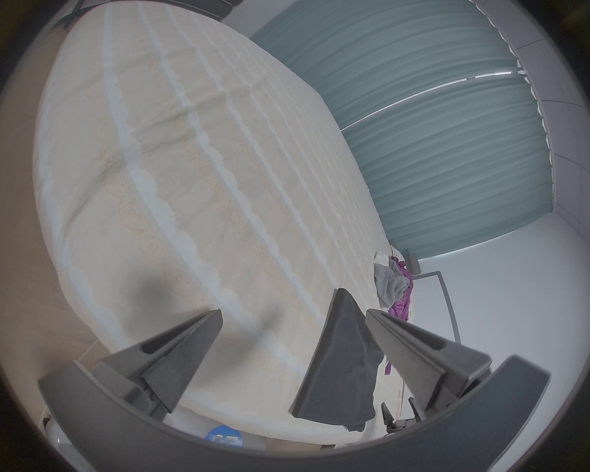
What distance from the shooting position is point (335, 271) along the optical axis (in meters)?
0.29

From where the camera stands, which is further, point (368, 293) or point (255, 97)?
point (368, 293)

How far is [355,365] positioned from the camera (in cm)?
23.3

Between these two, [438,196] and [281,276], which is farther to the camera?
[438,196]

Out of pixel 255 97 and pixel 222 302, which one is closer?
pixel 222 302

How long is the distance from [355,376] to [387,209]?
1682 millimetres

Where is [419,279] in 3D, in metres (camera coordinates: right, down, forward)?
(1.287, 0.445, 1.353)

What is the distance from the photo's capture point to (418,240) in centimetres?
155.8

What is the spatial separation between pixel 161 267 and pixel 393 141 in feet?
5.75

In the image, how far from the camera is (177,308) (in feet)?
0.28

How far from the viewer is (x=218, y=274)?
0.12 meters

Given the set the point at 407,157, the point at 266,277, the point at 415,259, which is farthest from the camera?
the point at 415,259

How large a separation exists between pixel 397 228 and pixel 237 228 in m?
1.90

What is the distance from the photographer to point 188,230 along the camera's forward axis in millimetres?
108

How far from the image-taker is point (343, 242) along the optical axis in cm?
35.6

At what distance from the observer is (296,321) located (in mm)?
172

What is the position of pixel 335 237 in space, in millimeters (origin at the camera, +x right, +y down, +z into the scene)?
(84, 3, 326)

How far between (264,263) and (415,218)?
1.87 meters

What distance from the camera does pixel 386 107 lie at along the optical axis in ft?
3.49

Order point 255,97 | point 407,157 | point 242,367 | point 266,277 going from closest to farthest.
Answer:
point 242,367 < point 266,277 < point 255,97 < point 407,157

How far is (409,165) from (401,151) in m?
0.15

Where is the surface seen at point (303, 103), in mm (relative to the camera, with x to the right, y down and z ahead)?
(32, -496, 486)

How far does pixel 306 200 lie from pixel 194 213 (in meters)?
0.19
